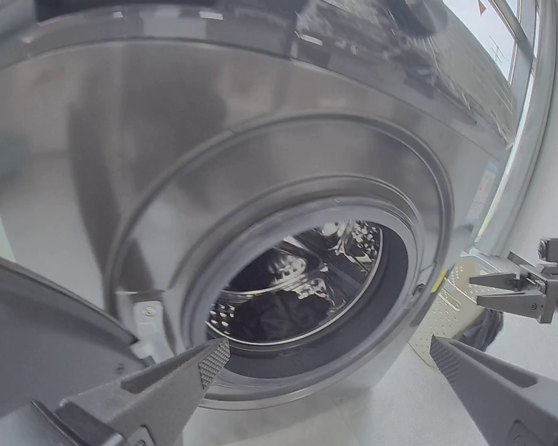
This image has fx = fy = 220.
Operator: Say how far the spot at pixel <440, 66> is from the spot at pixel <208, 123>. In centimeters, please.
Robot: 18.9 cm
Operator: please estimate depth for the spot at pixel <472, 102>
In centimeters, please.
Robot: 15.2 cm
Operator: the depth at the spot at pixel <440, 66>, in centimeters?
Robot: 12.5 cm
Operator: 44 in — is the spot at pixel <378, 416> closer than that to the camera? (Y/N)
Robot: Y
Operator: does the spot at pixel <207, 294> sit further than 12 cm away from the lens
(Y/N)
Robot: Y
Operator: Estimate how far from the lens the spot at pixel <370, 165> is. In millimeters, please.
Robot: 171 mm
